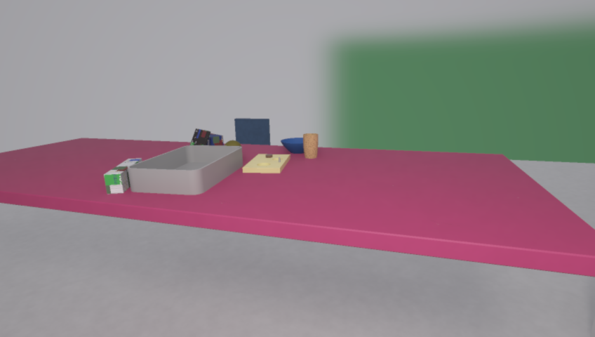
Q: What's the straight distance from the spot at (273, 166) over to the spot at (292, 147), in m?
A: 0.203 m
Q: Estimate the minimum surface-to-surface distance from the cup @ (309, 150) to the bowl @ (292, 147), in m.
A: 0.009 m
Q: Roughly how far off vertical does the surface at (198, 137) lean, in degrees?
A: 27°
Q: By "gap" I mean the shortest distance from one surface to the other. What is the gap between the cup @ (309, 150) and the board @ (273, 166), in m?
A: 0.045 m
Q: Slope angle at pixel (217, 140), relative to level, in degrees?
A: 89°
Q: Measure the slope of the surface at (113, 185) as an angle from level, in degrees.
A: 90°
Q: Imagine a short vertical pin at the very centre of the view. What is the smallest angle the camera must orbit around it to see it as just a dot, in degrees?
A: 76°
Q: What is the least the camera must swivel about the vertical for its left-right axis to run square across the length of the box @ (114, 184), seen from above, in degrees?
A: 8°
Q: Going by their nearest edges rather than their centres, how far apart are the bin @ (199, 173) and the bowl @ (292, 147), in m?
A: 0.170 m
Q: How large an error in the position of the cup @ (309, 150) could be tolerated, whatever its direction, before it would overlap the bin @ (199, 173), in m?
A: 0.192 m
